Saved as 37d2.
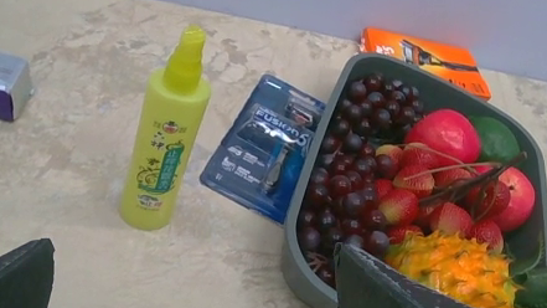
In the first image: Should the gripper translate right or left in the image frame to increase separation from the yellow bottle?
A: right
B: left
A

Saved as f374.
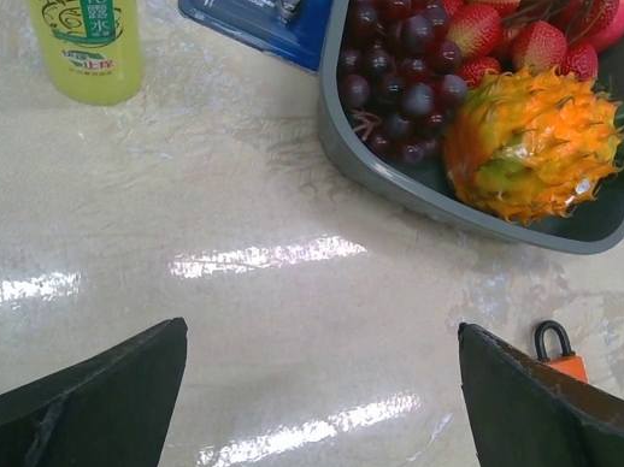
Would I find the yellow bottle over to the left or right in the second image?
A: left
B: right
A

